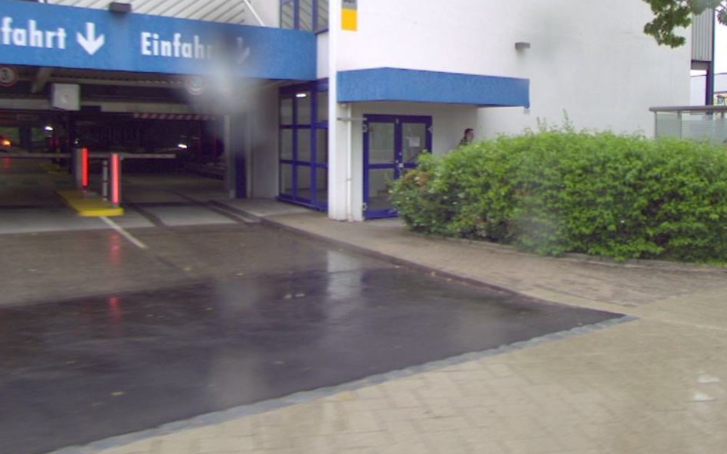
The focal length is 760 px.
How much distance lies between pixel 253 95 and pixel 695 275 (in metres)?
14.0

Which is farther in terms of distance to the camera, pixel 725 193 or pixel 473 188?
pixel 473 188

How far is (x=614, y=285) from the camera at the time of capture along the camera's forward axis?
25.7ft

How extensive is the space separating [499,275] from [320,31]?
8935 mm

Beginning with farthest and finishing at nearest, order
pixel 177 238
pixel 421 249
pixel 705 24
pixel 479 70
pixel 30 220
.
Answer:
pixel 705 24, pixel 479 70, pixel 30 220, pixel 177 238, pixel 421 249

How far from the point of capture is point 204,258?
10.6 m

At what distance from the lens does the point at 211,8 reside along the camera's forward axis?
19758 mm

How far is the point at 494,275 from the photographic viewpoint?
848cm

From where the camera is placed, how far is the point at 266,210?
16.2 metres

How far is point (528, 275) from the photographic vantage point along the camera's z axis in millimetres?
8579

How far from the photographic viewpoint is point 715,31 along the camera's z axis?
28.2 meters

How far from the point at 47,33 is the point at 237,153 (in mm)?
8274

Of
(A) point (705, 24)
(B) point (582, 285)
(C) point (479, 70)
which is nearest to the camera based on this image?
(B) point (582, 285)

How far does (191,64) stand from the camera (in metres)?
14.3

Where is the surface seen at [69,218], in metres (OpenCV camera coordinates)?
(-5.64, -0.17, 15.12)

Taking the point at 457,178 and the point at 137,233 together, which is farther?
the point at 137,233

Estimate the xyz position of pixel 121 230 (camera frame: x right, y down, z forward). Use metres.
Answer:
(-4.16, 0.05, 13.47)

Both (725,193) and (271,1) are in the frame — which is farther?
(271,1)

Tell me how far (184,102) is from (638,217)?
45.5 ft

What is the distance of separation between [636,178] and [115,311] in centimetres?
1141

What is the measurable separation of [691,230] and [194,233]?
8.06m

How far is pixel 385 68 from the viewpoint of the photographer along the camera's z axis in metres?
13.8

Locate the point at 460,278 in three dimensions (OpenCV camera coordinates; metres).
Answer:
(1.13, 0.57, 8.78)
